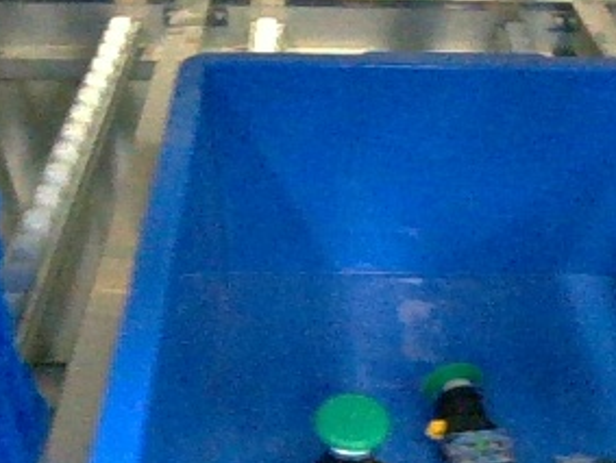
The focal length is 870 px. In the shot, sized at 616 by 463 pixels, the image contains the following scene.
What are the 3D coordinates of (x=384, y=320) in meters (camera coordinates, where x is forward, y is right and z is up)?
(0.611, 0.054, -0.064)

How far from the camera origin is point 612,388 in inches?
21.87

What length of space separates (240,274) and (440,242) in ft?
0.49

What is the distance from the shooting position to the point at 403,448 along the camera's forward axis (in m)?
0.51

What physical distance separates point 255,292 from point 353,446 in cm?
21.9

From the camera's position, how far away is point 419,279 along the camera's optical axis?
0.65 m

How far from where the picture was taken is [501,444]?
474 mm

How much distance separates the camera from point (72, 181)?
719 mm

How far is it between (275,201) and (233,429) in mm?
180

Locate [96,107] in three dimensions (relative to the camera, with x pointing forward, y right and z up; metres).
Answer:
(0.846, -0.201, 0.116)

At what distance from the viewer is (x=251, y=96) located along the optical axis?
594 mm

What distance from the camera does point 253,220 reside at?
0.63 metres

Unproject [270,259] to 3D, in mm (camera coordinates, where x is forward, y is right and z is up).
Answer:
(648, -27, -22)

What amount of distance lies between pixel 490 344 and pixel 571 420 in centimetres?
8.2

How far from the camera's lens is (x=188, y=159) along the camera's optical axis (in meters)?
0.49

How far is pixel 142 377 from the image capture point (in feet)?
1.08
